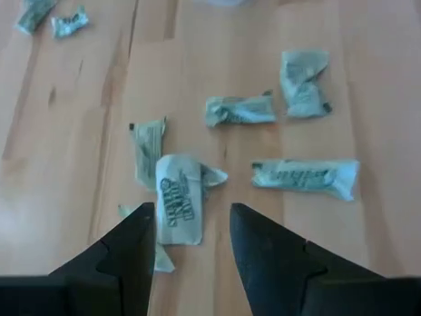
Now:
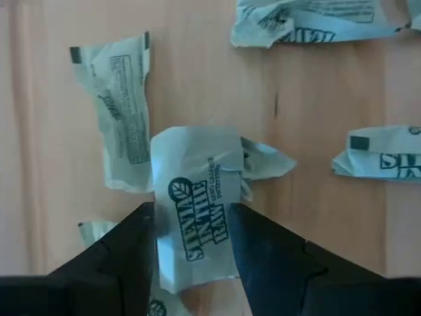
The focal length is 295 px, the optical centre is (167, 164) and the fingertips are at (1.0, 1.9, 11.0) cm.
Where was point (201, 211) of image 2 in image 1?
[175, 198]
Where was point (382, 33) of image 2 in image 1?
[272, 118]
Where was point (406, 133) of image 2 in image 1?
[283, 162]
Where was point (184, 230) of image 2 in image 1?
[167, 207]
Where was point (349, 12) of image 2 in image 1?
[254, 109]
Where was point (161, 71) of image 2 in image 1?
[170, 136]
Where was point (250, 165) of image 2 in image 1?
[207, 179]
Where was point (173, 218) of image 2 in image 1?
[161, 199]
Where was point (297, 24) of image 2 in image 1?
[230, 114]
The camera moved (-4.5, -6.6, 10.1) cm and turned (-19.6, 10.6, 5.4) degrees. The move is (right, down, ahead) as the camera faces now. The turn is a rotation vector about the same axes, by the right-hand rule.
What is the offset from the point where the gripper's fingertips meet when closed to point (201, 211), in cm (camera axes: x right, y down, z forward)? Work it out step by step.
Same point in image 1: (175, 198)
Lens distortion: small
With the camera's turn undone = (175, 198) rotated by (19.6, -10.6, -5.4) degrees = (118, 97)
Shift in y = 97 - 211 = -114 px
Pixels from centre = 97 - 164 = -67 px
Depth = (focal length * move down - pixels from centre * move ahead) / shift = (295 * (-6.6) - (-67) * 10.1) / (-114) = (-1947 - (-676.7)) / (-114) = -1270.3 / (-114) = 11.1 cm
Right of the camera = (x - centre x) * depth / focal length = (201 - 167) * 11.1 / 295 = 1.3 cm
Down from the camera = (y - centre y) * depth / focal length = (211 - 164) * 11.1 / 295 = 1.8 cm
Offset = (right, down, depth) - fingertips = (1.3, 1.8, 11.1) - (1.0, 1.9, 11.0) = (0.3, -0.1, 0.1) cm
Is that point where the fingertips would close? yes
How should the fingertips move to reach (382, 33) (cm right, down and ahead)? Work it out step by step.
Same point in image 1: (272, 118)
Lens distortion: small
With the camera's turn undone = (272, 118) rotated by (19.6, -10.6, -5.4) degrees = (212, 1)
Shift in x = 212 - 382 = -170 px
Pixels from centre = 212 - 167 = 45 px
Depth = (focal length * move right - pixels from centre * move ahead) / shift = (295 * (-4.5) - 45 * 10.1) / (-170) = (-1327.5 - 454.5) / (-170) = -1782 / (-170) = 10.5 cm
Right of the camera ≈ 7.8 cm
Down from the camera ≈ -4.8 cm
Offset = (right, down, depth) - fingertips = (7.8, -4.8, 10.5) - (1.0, 1.9, 11.0) = (6.8, -6.7, -0.5) cm
Is that point where the fingertips would close? no
